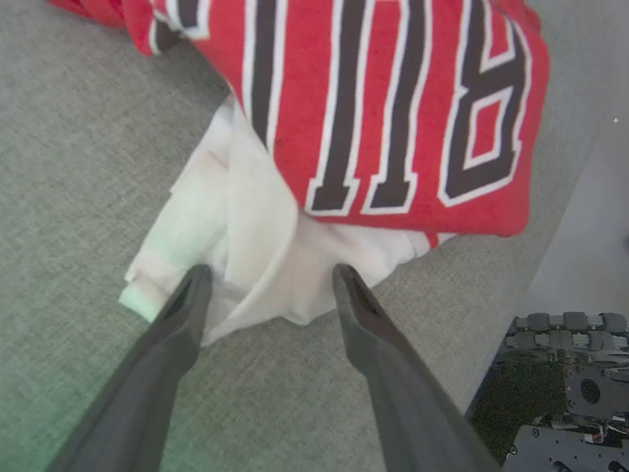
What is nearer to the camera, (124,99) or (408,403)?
(408,403)

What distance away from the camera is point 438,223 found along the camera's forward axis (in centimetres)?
10.9

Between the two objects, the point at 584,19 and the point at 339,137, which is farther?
the point at 584,19

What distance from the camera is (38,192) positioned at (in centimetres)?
8.5

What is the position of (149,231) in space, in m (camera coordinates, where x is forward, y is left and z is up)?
(0.092, 0.048, 0.001)

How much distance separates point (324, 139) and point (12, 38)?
4.51 inches

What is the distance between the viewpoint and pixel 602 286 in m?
0.75

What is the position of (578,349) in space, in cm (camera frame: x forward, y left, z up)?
(37.4, -28.9, -12.4)

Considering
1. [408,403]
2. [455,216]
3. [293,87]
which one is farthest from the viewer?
[455,216]

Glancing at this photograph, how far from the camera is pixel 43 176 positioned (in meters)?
0.09

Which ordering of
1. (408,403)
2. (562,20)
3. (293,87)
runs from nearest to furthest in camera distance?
(408,403) < (293,87) < (562,20)

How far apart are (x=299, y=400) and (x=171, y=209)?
2.74 inches

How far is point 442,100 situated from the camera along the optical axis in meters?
0.10

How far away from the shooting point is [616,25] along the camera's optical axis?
23.9 cm

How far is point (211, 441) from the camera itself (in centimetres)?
8.9

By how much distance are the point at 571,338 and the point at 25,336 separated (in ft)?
1.57

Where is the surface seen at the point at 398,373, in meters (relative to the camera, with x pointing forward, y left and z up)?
(0.070, -0.017, -0.029)

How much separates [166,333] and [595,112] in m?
0.26

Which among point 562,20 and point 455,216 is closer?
point 455,216

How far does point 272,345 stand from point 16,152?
0.316 feet

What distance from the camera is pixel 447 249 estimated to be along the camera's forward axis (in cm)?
13.6

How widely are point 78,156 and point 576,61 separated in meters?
0.27

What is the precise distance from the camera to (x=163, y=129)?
10.1 centimetres
